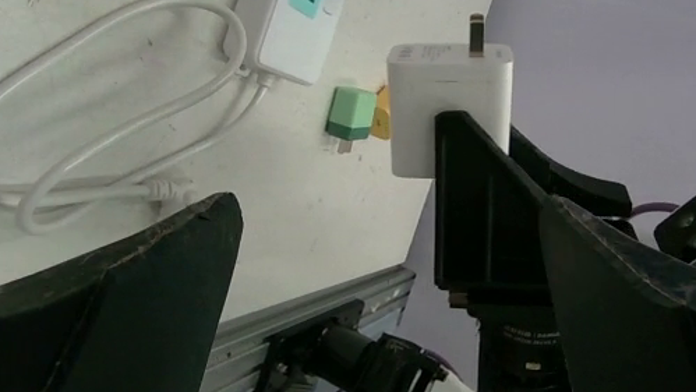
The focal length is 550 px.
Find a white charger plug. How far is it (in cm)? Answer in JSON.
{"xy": [435, 78], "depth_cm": 23.2}
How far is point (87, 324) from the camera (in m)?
0.08
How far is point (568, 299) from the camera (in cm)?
12.2
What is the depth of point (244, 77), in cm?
38.0
